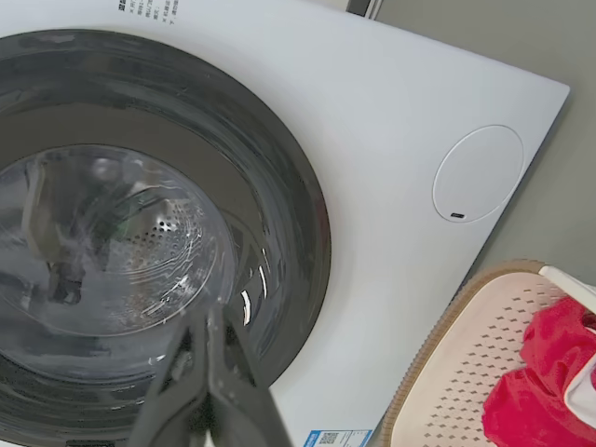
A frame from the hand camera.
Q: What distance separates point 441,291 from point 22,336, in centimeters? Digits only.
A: 48.4
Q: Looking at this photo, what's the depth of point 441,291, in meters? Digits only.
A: 0.557
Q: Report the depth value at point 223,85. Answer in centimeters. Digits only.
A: 35.9
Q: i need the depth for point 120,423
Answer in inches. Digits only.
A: 20.2
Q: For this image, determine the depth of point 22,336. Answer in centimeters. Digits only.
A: 47.6
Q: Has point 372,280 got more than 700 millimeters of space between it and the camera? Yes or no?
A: no
